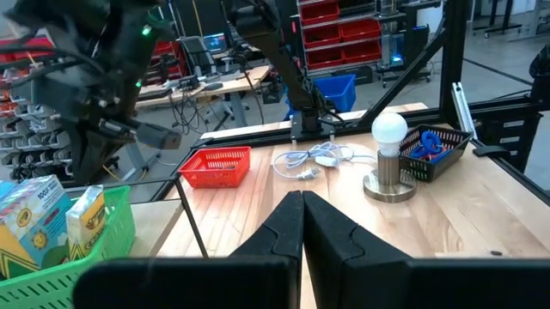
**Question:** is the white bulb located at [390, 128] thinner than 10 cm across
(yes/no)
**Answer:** yes

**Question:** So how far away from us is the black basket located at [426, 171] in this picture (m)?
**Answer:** It's roughly 0.523 m from the lens.

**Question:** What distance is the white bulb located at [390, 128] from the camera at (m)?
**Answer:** It's 0.474 m away.

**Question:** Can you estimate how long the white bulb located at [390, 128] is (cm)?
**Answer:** close to 7.7 cm

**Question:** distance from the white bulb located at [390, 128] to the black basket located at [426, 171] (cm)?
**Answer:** It comes to 12.7 cm.

